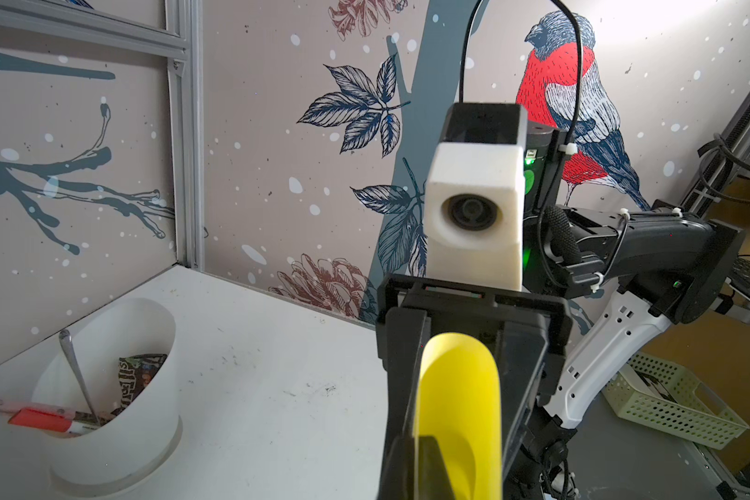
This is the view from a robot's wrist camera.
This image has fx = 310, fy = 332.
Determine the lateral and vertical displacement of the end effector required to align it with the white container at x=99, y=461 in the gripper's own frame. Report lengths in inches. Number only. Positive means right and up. [-12.9, -8.6]
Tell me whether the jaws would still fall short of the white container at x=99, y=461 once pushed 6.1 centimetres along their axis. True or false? True
